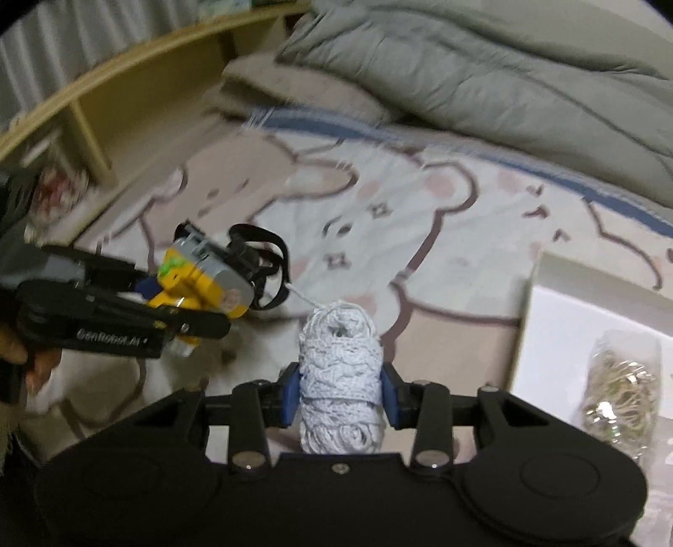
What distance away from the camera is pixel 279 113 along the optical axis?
0.601 meters

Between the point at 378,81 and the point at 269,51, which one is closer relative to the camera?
the point at 378,81

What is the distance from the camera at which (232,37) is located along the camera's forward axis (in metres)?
0.816

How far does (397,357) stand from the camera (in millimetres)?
274

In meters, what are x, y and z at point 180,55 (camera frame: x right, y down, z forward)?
(-0.538, -0.776, 0.703)

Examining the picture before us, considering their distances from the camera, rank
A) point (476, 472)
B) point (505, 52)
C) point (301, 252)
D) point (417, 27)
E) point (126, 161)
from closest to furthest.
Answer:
point (476, 472) → point (301, 252) → point (505, 52) → point (417, 27) → point (126, 161)

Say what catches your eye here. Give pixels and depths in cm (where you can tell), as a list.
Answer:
- white box (547, 303): 28.1 cm
- soft white lace roll (340, 378)

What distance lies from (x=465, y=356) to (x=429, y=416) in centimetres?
21.1

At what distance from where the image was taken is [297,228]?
1.369ft

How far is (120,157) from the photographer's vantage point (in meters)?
0.692

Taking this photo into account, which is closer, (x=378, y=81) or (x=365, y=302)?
(x=365, y=302)

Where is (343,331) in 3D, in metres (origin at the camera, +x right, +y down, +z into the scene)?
(0.000, 0.018, 0.139)

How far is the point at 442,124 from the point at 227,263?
58.4 cm

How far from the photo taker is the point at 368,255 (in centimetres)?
36.4

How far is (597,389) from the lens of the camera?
193 mm

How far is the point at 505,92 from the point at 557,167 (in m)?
0.186

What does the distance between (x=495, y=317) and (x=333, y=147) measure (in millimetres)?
410

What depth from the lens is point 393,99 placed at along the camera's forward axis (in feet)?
1.881
